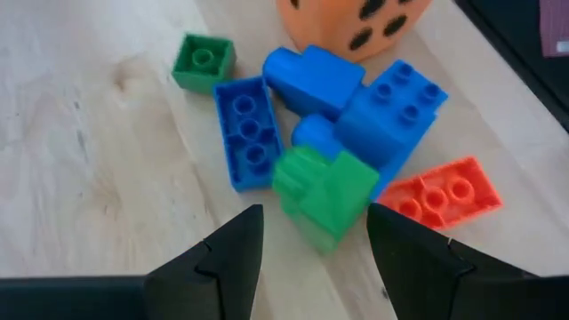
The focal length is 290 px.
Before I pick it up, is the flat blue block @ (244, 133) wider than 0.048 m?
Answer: No
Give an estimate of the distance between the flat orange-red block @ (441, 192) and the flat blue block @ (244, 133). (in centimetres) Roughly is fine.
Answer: Roughly 11 cm in a straight line.
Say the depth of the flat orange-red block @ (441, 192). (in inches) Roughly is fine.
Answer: Estimated at 6 in.
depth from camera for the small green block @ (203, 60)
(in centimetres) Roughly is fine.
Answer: It's 19 cm away.
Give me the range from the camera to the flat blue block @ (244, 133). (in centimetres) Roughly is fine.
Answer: 17 cm.
